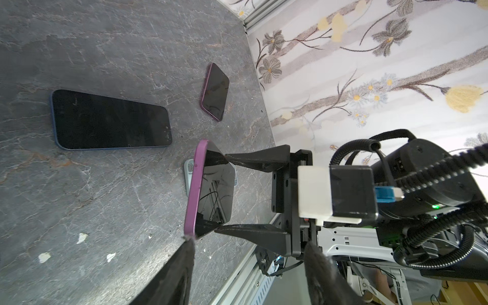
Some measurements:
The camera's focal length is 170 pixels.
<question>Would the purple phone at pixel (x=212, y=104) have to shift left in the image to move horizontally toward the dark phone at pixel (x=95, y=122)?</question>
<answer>Yes.</answer>
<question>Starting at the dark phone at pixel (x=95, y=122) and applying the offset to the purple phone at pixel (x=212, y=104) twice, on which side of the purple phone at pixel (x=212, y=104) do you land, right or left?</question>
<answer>Right.</answer>
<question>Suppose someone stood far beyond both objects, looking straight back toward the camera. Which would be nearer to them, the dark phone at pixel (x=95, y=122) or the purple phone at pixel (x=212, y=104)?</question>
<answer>The purple phone.</answer>
